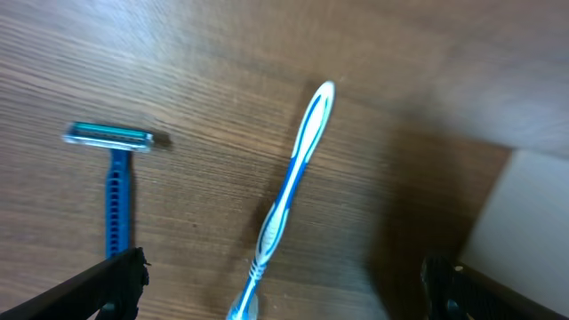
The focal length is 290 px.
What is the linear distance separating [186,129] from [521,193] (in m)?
0.213

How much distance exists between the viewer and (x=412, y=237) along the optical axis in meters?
0.204

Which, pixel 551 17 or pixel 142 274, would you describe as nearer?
pixel 142 274

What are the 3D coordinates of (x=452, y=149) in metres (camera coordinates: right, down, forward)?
(0.110, -0.007, 0.189)

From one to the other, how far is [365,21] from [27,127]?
0.662 ft

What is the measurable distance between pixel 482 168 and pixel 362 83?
104 mm

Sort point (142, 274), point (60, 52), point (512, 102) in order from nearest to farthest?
point (142, 274) → point (60, 52) → point (512, 102)

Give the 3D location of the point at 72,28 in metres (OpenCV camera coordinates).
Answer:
(-0.112, -0.070, 0.151)

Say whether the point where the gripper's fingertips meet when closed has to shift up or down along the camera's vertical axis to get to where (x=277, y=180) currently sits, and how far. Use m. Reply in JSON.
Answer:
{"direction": "up", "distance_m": 0.022}

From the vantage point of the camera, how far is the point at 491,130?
18.7 cm

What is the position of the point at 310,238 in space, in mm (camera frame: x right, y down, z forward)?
(18, 53, 198)

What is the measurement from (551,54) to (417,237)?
0.142 meters

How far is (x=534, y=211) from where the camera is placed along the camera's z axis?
0.559ft

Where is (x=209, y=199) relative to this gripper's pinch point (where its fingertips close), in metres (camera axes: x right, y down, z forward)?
(-0.047, -0.009, 0.088)

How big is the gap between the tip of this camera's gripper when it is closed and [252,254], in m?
0.108

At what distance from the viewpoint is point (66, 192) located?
175mm

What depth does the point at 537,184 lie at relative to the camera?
0.174m

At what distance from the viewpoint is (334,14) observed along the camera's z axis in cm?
16.0

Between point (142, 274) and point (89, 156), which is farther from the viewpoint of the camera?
point (89, 156)

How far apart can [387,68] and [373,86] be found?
1.3 centimetres

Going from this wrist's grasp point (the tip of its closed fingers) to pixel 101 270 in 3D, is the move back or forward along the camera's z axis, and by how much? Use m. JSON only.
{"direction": "back", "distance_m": 0.021}

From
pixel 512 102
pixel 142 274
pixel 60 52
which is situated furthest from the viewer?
pixel 512 102

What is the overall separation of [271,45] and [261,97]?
0.095 feet

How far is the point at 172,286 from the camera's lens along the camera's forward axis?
0.199m

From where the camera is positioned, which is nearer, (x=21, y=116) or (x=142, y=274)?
(x=142, y=274)

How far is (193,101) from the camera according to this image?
167mm

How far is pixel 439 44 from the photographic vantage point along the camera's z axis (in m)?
0.170
